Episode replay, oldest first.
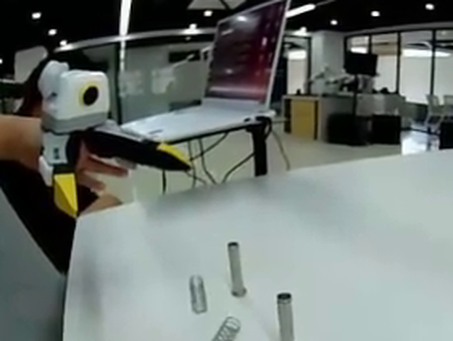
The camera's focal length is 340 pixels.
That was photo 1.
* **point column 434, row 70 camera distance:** 5.232 metres
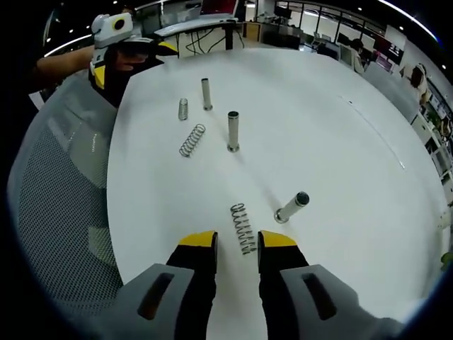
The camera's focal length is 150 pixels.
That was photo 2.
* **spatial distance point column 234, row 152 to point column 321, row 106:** 0.235 metres
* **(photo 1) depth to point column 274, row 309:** 0.311 metres
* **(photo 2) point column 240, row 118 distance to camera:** 0.235 metres
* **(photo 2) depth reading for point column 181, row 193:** 0.165 metres
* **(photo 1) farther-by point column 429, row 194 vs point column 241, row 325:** 0.292 metres
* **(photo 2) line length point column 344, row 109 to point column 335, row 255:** 0.328 metres
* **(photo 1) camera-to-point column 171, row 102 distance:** 5.783 metres
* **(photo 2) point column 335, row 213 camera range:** 0.147 metres
